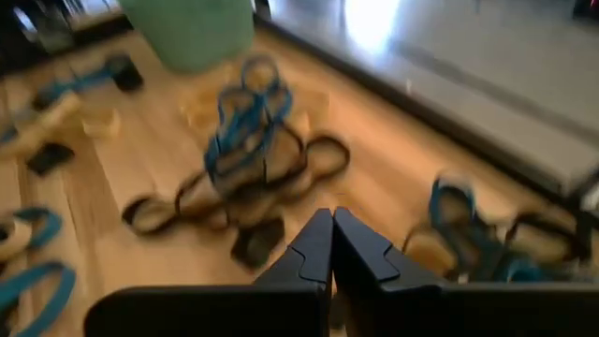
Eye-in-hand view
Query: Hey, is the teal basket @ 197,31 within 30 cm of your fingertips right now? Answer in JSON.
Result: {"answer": false}
